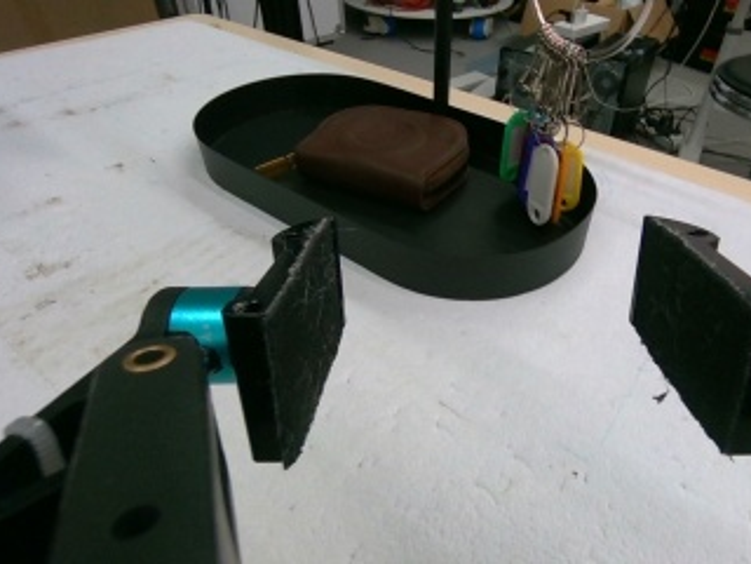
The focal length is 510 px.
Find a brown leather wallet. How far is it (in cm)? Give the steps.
Position in the image: (383, 151)
Endpoints: (312, 132), (465, 170)
Apparent span = √((465 - 312)² + (170 - 132)²) = 158 px
Physical span ≈ 10.9 cm
Distance from the camera = focal length × physical span / apparent span = 510 × 10.9 / 158 = 35.2 cm
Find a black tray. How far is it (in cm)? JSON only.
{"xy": [449, 236], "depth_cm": 31.1}
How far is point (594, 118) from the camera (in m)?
1.645
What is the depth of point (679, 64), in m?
2.489
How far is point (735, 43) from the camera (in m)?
1.416
